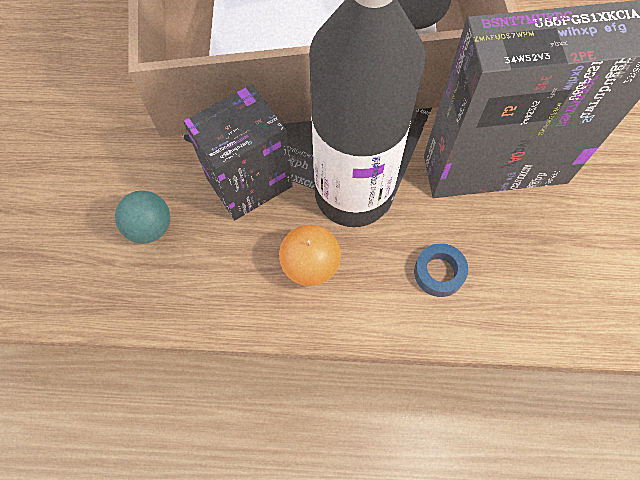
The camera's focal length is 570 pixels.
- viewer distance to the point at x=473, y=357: 580 millimeters
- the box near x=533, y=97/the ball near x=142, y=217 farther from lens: the ball
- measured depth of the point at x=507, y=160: 581 millimeters
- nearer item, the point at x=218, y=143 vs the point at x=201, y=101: the point at x=218, y=143
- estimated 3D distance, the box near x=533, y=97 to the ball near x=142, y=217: 386 millimeters
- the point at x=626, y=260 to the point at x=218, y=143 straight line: 447 millimeters
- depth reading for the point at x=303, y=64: 589 millimeters
